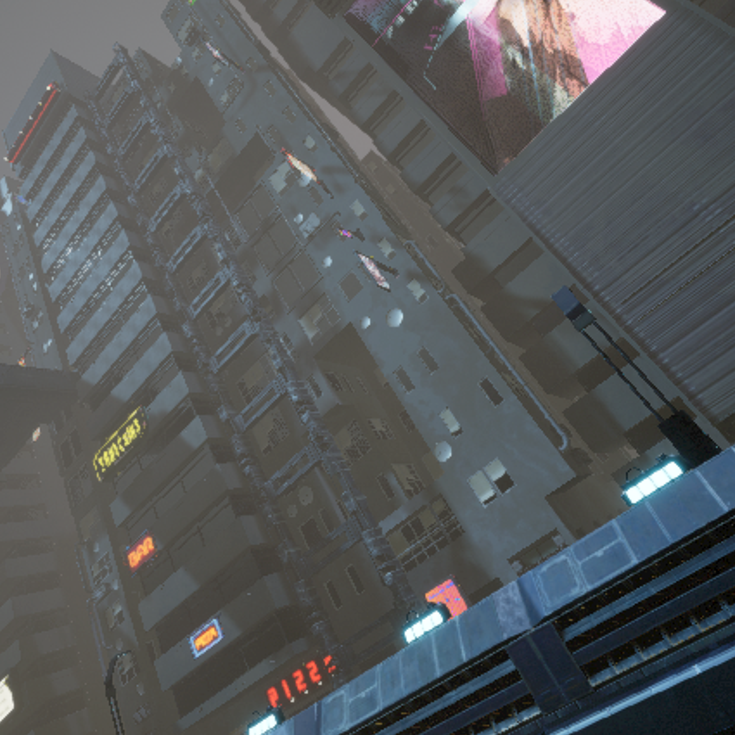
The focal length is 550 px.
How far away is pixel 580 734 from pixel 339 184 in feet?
86.7

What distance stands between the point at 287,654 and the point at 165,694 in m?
12.1

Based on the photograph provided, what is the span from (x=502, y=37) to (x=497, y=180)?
26.0 m

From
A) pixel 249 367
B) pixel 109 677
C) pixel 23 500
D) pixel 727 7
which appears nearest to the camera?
pixel 109 677

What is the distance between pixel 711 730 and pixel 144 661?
31.3 m

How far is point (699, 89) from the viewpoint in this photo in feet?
63.3

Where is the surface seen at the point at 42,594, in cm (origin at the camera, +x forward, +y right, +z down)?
(4289, -2525, 1742)

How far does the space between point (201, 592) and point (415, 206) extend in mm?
29295

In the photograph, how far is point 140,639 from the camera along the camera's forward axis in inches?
1268

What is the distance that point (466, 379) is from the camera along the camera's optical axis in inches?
962

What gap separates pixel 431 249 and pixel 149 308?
19796 millimetres

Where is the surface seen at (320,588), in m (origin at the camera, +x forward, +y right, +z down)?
(27.32, -2.33, 10.65)

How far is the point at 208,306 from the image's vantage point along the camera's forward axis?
3202 cm

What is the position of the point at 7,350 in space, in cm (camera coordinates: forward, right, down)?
(5509, -3675, -187)

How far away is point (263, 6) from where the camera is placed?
3770cm

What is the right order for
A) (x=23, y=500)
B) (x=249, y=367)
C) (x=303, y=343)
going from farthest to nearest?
(x=23, y=500) > (x=249, y=367) > (x=303, y=343)

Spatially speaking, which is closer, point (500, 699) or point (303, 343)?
point (500, 699)

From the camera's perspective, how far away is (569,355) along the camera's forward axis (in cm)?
2363

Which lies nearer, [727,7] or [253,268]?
[727,7]

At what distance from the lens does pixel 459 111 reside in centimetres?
4539

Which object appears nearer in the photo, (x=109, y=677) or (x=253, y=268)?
(x=109, y=677)

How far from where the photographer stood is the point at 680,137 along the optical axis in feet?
63.8

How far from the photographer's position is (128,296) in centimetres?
3445
